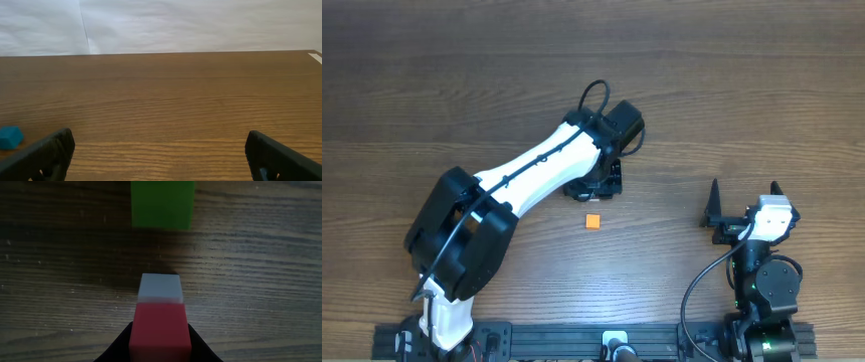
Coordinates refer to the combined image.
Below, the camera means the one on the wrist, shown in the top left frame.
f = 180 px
Q: Is the blue cube near (7, 138) inside 400 mm of the manipulator's finger tips?
A: Yes
